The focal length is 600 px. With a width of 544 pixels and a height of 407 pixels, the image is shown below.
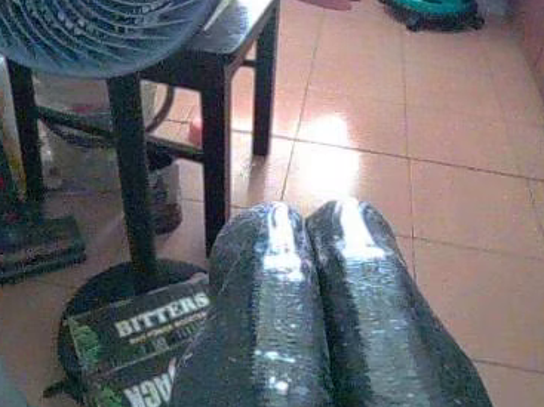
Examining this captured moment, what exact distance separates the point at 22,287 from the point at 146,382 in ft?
1.16

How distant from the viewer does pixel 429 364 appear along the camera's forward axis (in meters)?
0.06

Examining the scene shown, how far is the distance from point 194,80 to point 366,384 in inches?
31.51

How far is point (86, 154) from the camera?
1.08 meters

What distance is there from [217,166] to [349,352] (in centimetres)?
86.8

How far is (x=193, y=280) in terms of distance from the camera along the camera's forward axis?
828mm

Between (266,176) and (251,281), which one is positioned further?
(266,176)

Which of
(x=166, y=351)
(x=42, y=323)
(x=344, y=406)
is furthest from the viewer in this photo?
(x=42, y=323)

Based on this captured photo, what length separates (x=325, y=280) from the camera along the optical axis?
0.07 m

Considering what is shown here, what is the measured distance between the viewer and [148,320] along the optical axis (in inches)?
30.91

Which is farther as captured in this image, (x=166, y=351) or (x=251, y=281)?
(x=166, y=351)

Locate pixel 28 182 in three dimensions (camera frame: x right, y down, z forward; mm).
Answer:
(-435, -37, 1059)

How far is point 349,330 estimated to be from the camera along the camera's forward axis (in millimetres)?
67

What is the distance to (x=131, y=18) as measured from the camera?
0.46 meters

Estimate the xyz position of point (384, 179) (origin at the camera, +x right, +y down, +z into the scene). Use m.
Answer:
(0.236, -0.050, 1.264)

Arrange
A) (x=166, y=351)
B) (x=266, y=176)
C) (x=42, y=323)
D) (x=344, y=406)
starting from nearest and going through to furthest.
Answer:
(x=344, y=406)
(x=166, y=351)
(x=42, y=323)
(x=266, y=176)

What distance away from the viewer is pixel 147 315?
789mm

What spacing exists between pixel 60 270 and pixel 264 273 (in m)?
1.00

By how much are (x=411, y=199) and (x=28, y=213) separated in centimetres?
73.1

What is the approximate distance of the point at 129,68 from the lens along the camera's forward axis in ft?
1.60

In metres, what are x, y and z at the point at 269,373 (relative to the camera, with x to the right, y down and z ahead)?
(0.000, 0.016, 0.058)

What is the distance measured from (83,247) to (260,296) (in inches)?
39.55

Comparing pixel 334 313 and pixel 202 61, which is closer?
pixel 334 313
